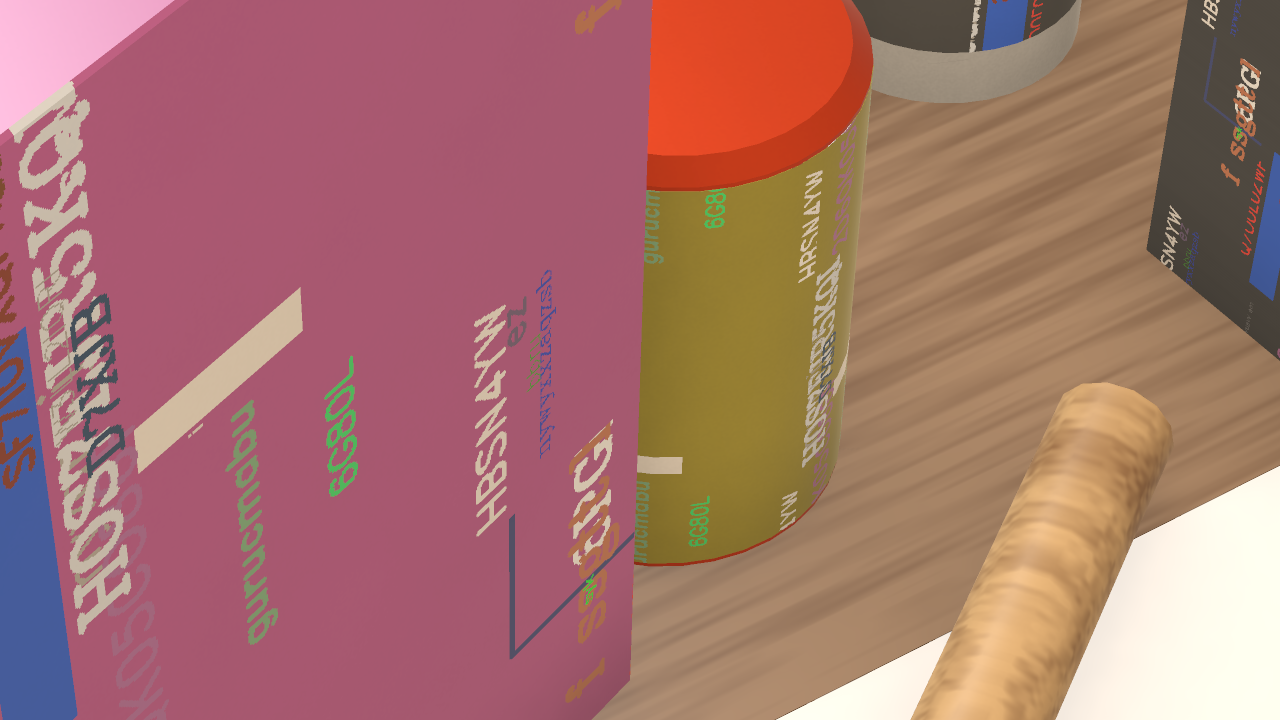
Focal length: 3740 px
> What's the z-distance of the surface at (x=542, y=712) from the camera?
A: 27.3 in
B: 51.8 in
A: 27.3 in
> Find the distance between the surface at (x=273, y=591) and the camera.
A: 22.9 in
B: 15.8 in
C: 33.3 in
A: 22.9 in
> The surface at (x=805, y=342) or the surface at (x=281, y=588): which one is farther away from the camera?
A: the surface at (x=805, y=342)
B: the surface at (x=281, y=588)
A: the surface at (x=805, y=342)
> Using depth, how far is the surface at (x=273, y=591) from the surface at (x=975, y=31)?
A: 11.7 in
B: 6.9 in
A: 11.7 in
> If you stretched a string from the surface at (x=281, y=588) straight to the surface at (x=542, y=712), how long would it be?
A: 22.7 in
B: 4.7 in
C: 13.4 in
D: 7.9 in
B: 4.7 in
